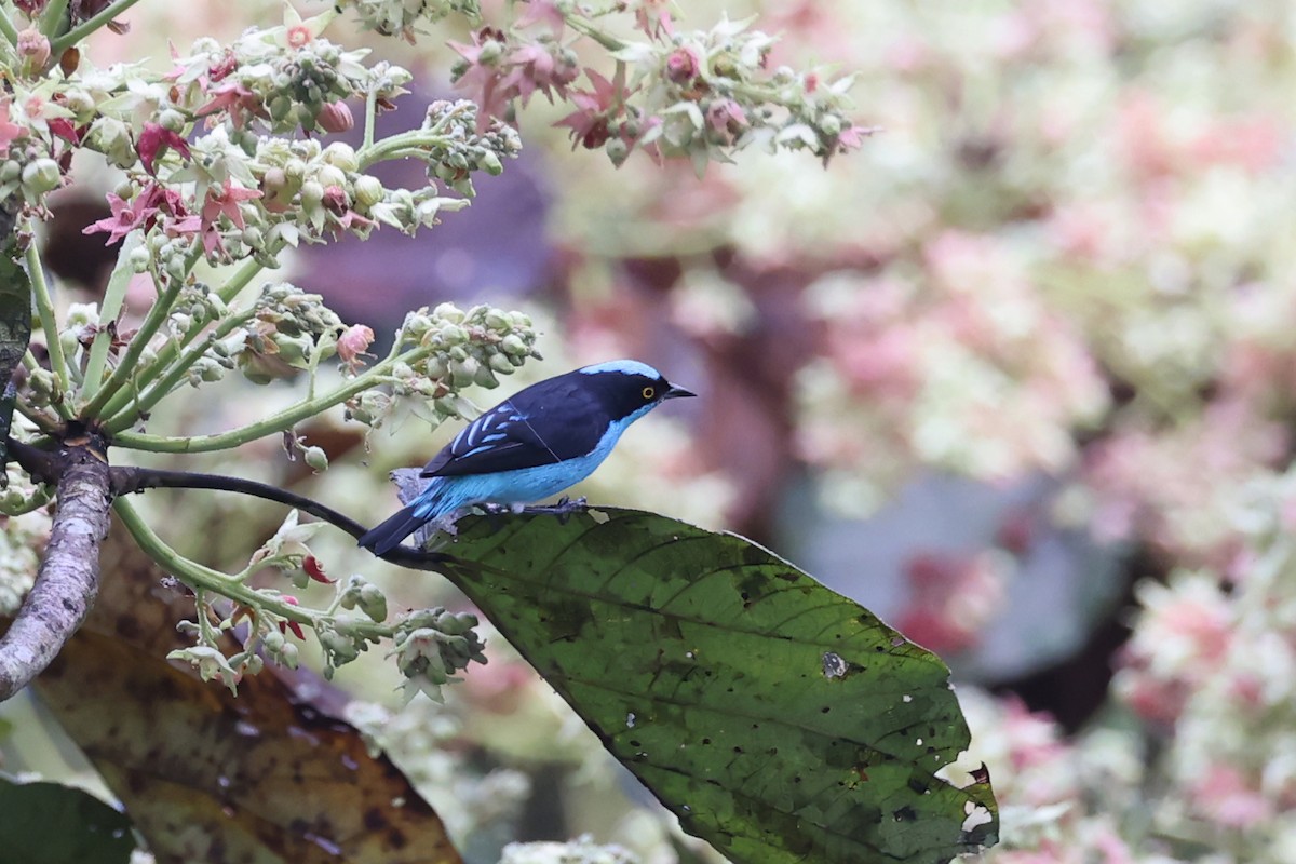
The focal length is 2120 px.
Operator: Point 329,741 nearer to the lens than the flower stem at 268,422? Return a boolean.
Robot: False
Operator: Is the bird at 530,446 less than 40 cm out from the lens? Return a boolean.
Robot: False
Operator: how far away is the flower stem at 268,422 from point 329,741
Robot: About 180 mm
